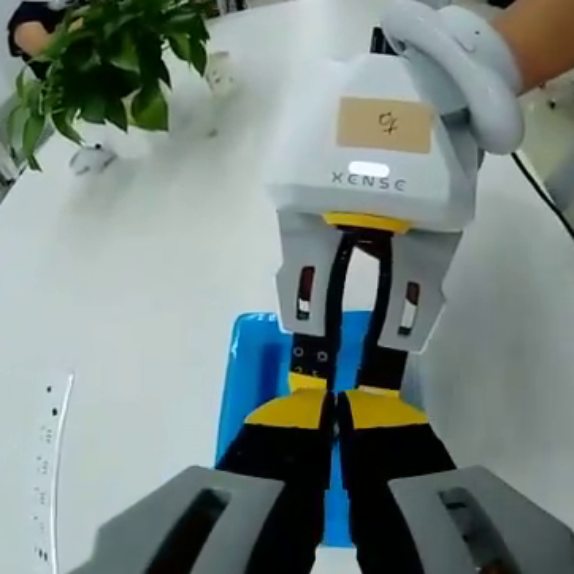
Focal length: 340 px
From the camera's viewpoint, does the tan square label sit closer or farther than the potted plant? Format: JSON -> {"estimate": "closer"}
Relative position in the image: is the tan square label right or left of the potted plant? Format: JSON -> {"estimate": "right"}
